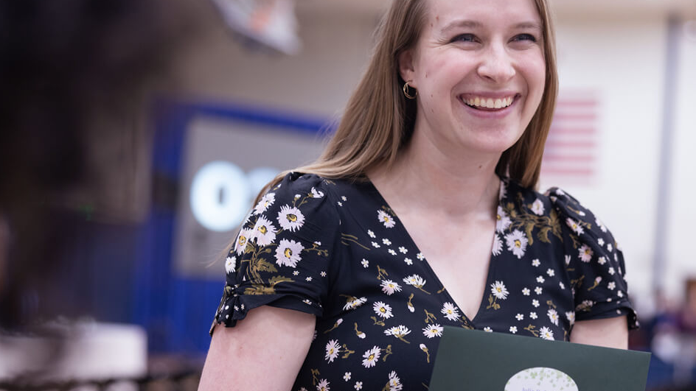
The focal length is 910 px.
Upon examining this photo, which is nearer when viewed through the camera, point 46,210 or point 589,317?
point 46,210

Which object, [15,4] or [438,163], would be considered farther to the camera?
[438,163]

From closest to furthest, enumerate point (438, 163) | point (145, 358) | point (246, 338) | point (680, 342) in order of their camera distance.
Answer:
point (246, 338) < point (438, 163) < point (145, 358) < point (680, 342)

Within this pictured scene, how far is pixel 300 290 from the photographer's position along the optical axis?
1416mm

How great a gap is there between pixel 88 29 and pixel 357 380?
45.7 inches

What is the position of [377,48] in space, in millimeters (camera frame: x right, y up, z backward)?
(54, 273, -1687)

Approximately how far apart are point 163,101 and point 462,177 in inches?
53.9

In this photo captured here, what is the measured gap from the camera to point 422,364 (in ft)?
4.73

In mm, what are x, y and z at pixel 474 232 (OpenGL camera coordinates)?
(233, -68, -1663)

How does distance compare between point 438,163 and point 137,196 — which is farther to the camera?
point 438,163

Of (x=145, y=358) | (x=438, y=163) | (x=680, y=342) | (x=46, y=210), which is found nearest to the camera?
(x=46, y=210)

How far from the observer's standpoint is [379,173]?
1.67 metres

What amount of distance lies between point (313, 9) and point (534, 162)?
1374 centimetres

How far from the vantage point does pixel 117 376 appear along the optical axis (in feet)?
20.6

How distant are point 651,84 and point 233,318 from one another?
13664 millimetres

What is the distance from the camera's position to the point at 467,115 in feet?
5.11

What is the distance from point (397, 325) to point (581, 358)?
11.5 inches

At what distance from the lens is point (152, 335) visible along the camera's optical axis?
498 inches

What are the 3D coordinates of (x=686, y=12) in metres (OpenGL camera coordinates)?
(5.08, 2.74, -13.40)

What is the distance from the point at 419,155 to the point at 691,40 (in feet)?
43.5

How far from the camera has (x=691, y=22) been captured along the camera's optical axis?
1369 cm

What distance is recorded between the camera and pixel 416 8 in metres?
1.61

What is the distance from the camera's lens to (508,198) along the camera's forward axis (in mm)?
1753
